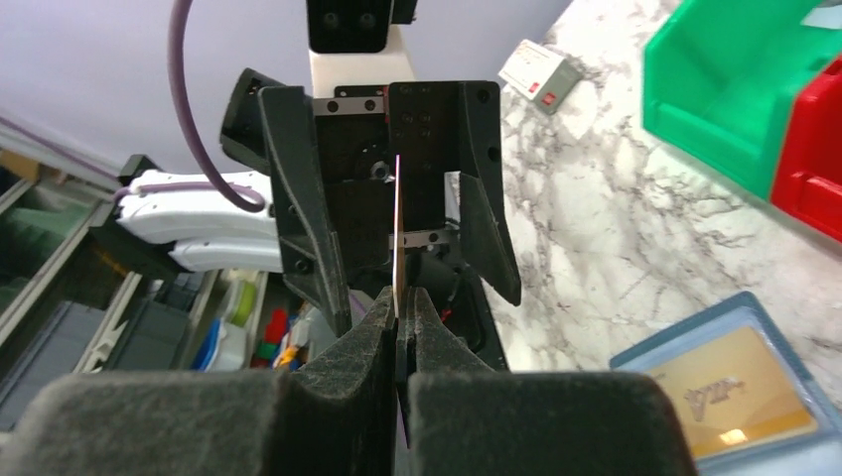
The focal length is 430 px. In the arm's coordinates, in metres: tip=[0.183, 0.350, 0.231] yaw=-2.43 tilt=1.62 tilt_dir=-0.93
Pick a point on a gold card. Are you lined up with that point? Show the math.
Gold card: pixel (741, 411)
Going straight down, the gripper lands at: (702, 426)
Gap right in the picture ≈ 0.023 m
Gap up in the picture ≈ 0.002 m
Picture right, in the arm's axes = (cos(yaw), sin(yaw)) = (cos(-2.43), sin(-2.43)) = (-0.757, -0.653)
Picture up, in the arm's axes = (-sin(yaw), cos(yaw)) = (0.653, -0.757)
Move = gap right × picture right + gap up × picture up = 0.023 × (-0.757, -0.653) + 0.002 × (0.653, -0.757) = (-0.016, -0.017) m
Target = tip + move = (0.183, 0.350) + (-0.016, -0.017) = (0.167, 0.333) m
Distance to move = √((-0.016)² + (-0.017)²) = 0.023 m
Lined up (within 0.02 m)? 0.023 ≥ 0.02, so no
